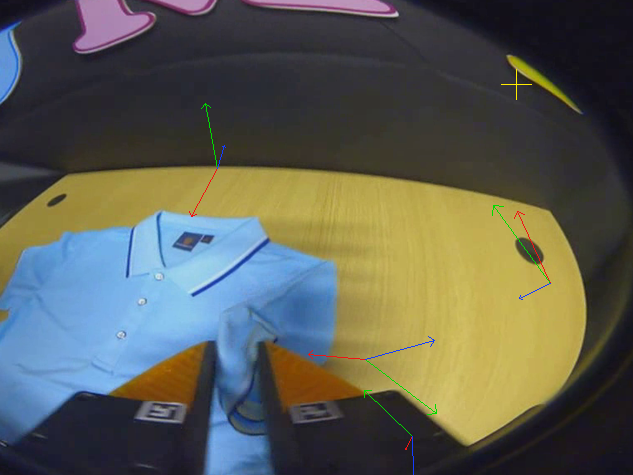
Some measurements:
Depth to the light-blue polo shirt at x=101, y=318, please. 16.9 centimeters.
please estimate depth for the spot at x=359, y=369 18.7 centimeters.
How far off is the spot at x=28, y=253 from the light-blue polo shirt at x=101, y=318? 25.3 centimeters.
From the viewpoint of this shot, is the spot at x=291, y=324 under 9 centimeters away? No.
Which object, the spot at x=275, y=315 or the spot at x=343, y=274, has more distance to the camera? The spot at x=343, y=274.
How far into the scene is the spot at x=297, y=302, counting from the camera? 21.8 centimeters.
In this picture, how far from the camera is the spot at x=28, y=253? 19.0 centimeters.
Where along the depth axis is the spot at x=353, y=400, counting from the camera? 7.3 centimeters.
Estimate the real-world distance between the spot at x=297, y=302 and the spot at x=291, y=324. 2.4 centimeters.
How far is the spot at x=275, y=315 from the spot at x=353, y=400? 14.0 centimeters.
